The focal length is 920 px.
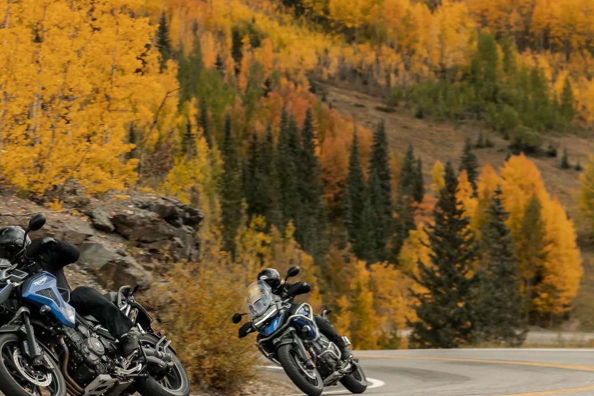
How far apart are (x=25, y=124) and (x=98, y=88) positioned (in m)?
2.87

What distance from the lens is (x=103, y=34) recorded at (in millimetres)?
20607

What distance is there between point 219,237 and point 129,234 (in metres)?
3.38

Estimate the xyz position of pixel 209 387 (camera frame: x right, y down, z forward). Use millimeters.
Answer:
(-1348, 2913, 13982)

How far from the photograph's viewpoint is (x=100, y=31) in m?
21.3

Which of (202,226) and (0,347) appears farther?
(202,226)

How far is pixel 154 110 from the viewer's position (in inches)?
1015

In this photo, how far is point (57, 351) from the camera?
839 cm

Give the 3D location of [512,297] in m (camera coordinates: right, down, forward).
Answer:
(16.36, 7.57, 70.03)

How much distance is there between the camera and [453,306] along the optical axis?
61538mm

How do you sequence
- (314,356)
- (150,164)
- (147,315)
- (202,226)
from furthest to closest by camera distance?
1. (202,226)
2. (150,164)
3. (314,356)
4. (147,315)

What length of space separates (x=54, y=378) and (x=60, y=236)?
29.8ft

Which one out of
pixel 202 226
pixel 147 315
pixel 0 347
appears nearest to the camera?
pixel 0 347

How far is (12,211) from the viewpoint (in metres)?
17.0

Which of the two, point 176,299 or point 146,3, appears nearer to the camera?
point 176,299

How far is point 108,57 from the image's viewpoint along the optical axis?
68.3 feet

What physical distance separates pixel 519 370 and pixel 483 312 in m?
46.7

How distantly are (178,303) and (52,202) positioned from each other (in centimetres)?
541

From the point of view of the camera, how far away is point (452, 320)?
60.7 meters

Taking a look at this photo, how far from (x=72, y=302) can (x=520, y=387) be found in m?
6.89

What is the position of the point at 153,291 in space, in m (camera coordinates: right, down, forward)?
(-2.44, 1.59, 15.45)

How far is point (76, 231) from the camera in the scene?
17.1 meters
